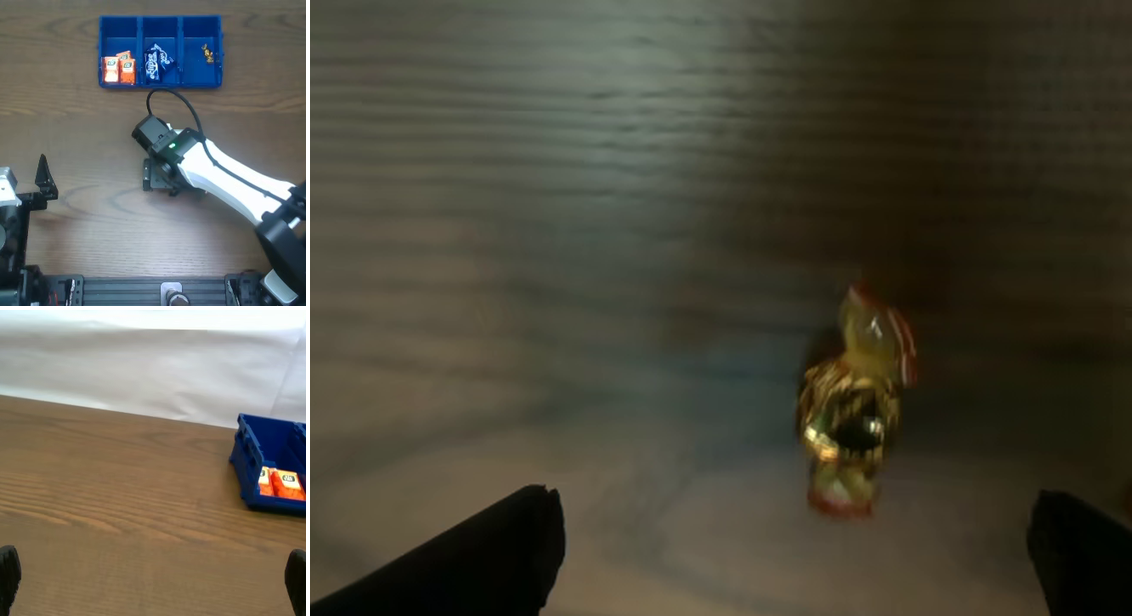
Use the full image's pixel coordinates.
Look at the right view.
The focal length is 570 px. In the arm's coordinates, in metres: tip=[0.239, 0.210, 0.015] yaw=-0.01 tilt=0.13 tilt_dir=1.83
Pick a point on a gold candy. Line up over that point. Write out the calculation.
Gold candy: pixel (855, 408)
Where the gripper would land: (808, 442)
Error right in the picture ≈ 0.009 m
Error up in the picture ≈ 0.007 m
Picture right, in the arm's axes = (cos(yaw), sin(yaw)) = (cos(-0.01), sin(-0.01)) = (1.000, -0.010)
Picture up, in the arm's axes = (-sin(yaw), cos(yaw)) = (0.010, 1.000)
Move = error right * picture right + error up * picture up = 0.009 * (1.000, -0.010) + 0.007 * (0.010, 1.000) = (0.009, 0.007) m
Target = tip + move = (0.239, 0.210) + (0.009, 0.007) = (0.248, 0.217) m
Length of the move = sqrt(0.009^2 + 0.007^2) = 0.011 m
Lined up to begin with (within 0.02 m)? 0.011 < 0.02, so yes
